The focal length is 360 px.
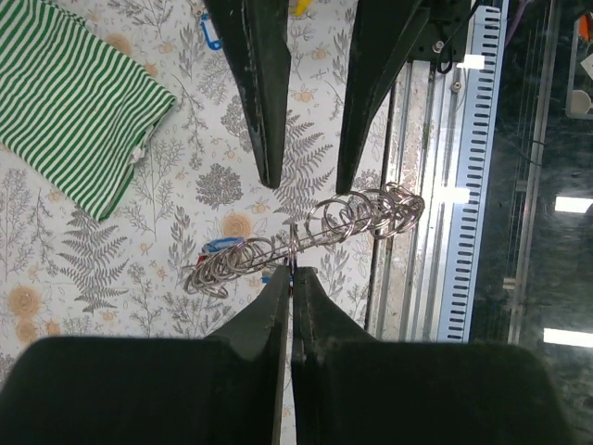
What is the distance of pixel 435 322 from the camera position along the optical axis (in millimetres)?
464

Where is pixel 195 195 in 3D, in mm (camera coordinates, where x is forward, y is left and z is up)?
(475, 137, 42)

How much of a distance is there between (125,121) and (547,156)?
53.9cm

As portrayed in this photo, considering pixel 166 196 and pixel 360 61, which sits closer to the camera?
pixel 360 61

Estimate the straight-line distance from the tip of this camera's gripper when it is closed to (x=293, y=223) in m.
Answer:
0.312

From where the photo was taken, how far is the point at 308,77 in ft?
1.522

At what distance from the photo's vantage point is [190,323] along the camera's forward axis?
48.0 centimetres

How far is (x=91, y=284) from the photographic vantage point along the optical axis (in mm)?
486

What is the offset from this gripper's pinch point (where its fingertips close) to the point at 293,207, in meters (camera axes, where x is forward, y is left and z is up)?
(0.320, 0.003, 0.045)

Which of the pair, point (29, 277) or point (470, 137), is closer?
point (470, 137)

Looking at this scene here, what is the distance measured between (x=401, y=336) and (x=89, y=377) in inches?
18.87

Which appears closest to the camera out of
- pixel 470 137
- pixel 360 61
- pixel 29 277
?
pixel 360 61

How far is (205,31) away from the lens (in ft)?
1.532

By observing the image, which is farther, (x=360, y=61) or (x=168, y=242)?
(x=168, y=242)

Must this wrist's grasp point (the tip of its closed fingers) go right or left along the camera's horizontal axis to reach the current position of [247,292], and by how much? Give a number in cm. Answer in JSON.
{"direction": "left", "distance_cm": 6.3}

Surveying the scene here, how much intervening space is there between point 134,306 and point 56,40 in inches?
14.32

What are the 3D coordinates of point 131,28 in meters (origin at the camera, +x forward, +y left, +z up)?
(0.473, 0.223, 0.264)

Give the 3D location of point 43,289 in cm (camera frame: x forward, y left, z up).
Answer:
(48.9, 35.2, -8.6)

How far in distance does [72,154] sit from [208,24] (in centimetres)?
24.7

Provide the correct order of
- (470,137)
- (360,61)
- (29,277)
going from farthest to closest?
(29,277) → (470,137) → (360,61)

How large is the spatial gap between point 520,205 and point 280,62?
1.435 ft

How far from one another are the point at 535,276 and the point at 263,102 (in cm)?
47.5

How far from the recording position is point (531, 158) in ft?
1.484

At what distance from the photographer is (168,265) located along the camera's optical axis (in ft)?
1.574

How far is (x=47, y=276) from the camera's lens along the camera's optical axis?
1.603ft

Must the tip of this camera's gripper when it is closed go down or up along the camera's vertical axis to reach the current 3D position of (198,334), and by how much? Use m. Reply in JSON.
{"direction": "down", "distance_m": 0.124}

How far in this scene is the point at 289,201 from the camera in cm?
46.9
